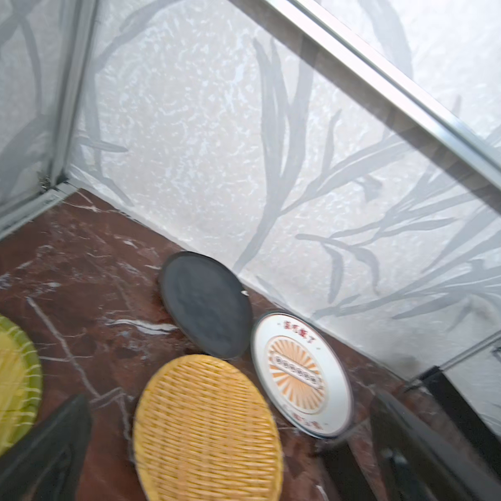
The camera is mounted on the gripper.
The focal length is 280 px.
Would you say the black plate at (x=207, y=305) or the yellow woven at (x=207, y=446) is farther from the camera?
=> the black plate
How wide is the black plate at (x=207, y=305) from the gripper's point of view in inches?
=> 7.4 in
